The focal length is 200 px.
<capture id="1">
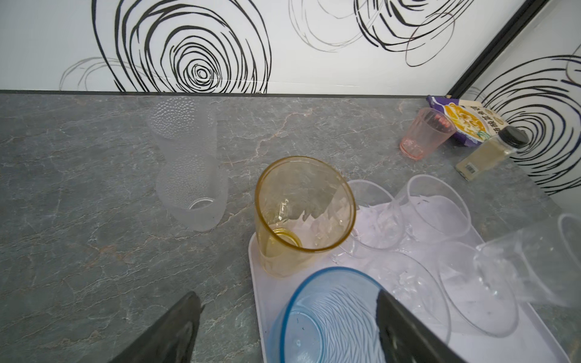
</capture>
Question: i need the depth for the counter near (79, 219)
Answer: 25.6 centimeters.

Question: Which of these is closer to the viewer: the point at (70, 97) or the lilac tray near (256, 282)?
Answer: The lilac tray near (256, 282).

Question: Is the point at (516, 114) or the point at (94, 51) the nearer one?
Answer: The point at (94, 51).

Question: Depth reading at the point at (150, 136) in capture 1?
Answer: 34.5 centimeters.

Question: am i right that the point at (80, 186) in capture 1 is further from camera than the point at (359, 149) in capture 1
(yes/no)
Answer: No.

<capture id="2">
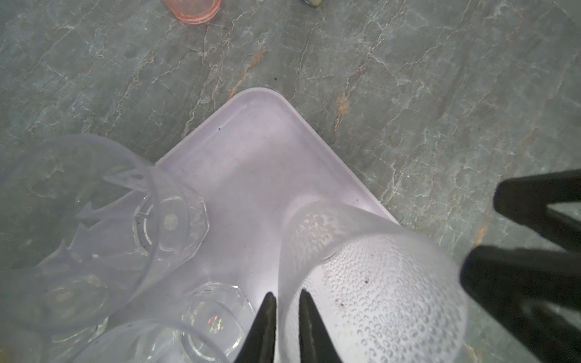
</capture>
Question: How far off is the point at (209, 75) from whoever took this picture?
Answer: 20.6 centimeters.

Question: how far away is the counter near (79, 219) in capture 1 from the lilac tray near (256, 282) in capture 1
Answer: 23.6 centimeters.

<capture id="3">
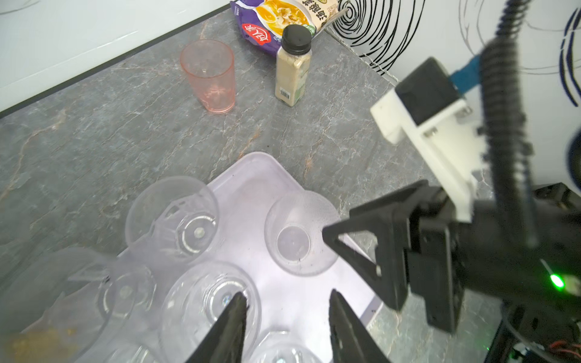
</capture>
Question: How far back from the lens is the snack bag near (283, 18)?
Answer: 43.0 centimeters.

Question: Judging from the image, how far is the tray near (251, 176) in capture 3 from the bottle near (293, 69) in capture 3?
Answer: 16.2 centimeters.

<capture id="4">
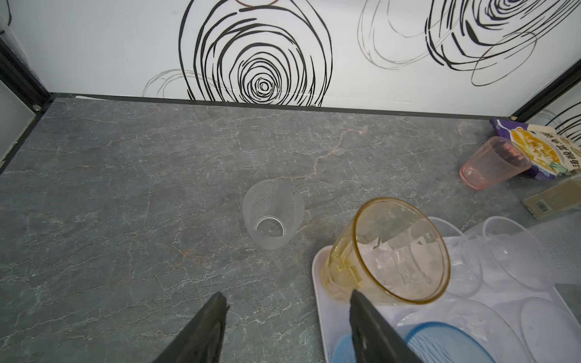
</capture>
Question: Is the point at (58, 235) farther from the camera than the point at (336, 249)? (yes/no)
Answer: Yes.

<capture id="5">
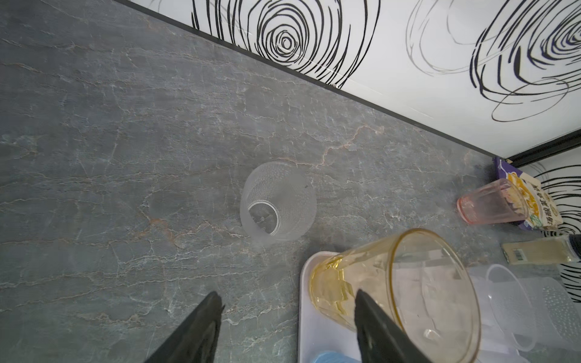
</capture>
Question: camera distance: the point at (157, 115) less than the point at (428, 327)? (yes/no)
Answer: No.

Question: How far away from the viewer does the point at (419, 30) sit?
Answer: 35.5 centimeters.

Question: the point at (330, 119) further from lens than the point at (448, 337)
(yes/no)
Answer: Yes.

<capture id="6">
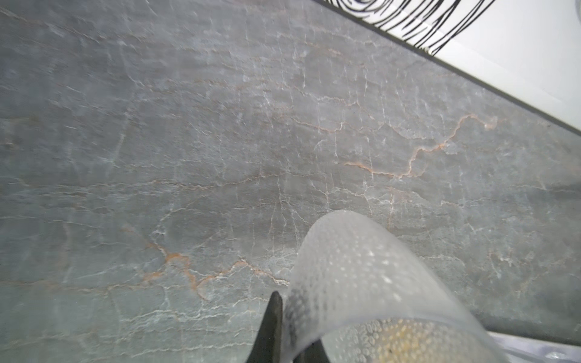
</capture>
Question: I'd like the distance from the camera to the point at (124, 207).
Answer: 14.7 centimeters.

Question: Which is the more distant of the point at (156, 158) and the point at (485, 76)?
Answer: The point at (485, 76).

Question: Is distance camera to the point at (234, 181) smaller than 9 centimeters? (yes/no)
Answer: No.

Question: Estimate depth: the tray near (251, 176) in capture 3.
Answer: 31.3 centimeters.

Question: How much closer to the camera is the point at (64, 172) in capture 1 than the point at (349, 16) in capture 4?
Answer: 9.3 centimeters.

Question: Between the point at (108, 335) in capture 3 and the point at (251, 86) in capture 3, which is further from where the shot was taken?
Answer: The point at (251, 86) in capture 3.

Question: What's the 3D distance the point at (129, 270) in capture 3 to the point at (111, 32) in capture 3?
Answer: 40.0 centimeters.

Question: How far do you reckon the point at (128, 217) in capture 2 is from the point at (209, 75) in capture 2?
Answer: 14.8 centimeters.

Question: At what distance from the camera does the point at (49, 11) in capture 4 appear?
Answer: 32.6 centimeters.

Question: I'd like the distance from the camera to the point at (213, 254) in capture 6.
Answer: 15.6 centimeters.

